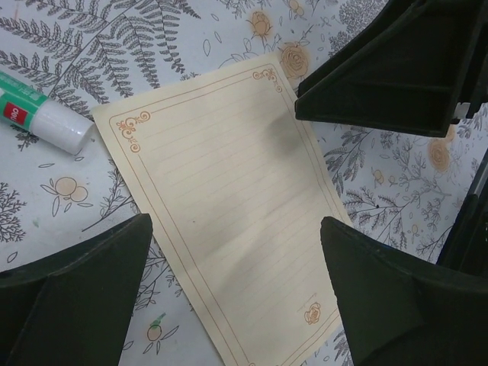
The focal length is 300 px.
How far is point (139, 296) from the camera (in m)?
0.166
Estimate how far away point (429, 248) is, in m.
0.295
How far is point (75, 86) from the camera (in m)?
0.164
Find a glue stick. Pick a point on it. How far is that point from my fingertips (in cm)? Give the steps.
Where the fingertips would meet: pixel (235, 222), depth ≈ 14.9 cm
Glue stick: pixel (29, 110), depth ≈ 13.7 cm
Ahead = object depth − fingertip depth = 13.7 − 14.9 = -1.2 cm
Right of the fingertips ≈ -9.5 cm
Down from the fingertips ≈ -5.3 cm
Total distance = √(ahead² + right² + down²) = √((-1.2)² + (-9.5)² + (-5.3)²) = 10.9 cm
